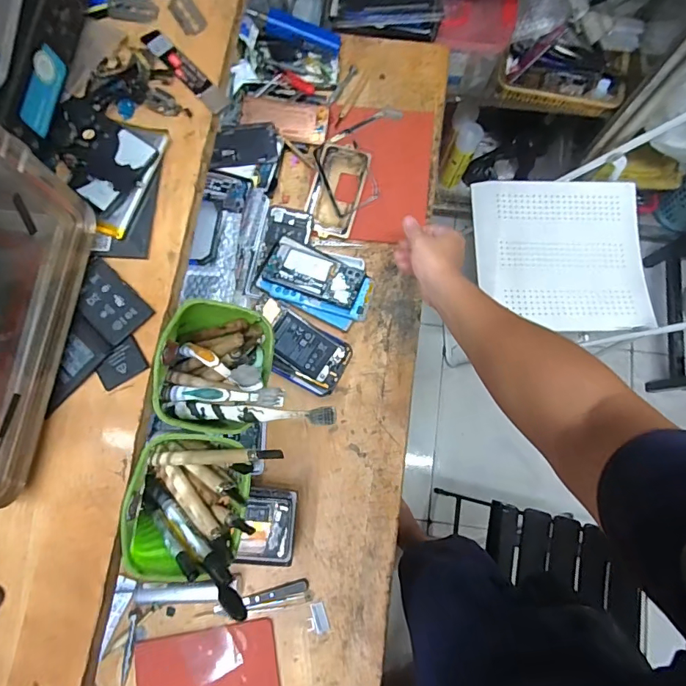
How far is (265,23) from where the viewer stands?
75.1 cm

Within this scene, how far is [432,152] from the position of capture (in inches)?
30.71

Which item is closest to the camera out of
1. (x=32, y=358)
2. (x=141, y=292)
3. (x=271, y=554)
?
(x=32, y=358)

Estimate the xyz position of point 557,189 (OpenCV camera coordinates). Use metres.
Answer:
(0.517, -0.369, 1.083)

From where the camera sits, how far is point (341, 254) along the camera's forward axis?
2.466 ft

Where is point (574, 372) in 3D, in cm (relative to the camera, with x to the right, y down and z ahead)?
(19.7, 2.5, 38.3)

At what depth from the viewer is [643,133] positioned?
3.118 feet

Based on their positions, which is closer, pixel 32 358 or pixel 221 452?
pixel 32 358

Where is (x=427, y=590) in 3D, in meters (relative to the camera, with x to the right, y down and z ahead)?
(0.127, 0.372, 0.678)

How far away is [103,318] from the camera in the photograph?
0.324 metres

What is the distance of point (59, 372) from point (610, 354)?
1519 mm

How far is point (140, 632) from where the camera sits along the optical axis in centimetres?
63.9

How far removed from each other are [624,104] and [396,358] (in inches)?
28.59

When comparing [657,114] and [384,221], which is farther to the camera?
[657,114]

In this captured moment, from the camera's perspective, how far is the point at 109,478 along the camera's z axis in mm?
313

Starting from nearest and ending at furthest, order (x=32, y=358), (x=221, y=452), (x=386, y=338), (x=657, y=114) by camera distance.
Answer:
(x=32, y=358), (x=221, y=452), (x=386, y=338), (x=657, y=114)

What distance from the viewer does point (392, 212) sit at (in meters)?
0.778

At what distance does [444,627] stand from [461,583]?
6.0cm

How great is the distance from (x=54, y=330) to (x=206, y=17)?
287 millimetres

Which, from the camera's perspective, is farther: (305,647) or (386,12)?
(386,12)

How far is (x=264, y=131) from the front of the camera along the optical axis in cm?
74.4

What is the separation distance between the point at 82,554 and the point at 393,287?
22.13 inches

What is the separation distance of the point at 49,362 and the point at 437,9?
2.889 ft
